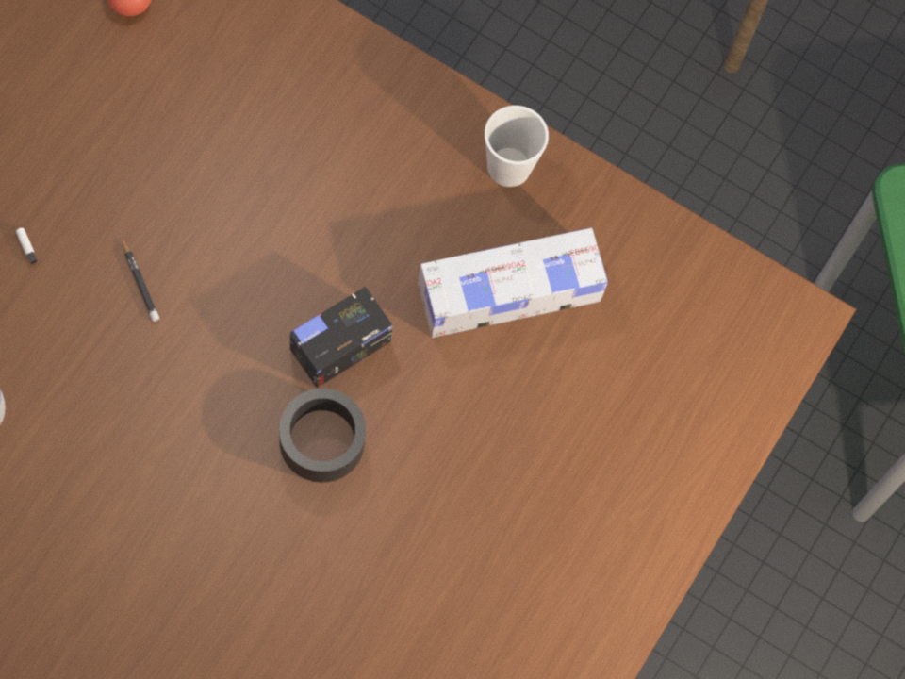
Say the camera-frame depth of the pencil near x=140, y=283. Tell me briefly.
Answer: 2.67 metres or so.
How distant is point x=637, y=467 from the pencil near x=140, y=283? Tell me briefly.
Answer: Roughly 0.63 metres.
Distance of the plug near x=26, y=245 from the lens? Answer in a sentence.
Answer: The plug near x=26, y=245 sits about 2.67 metres away.
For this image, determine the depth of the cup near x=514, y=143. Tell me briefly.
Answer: Looks like 2.75 metres.
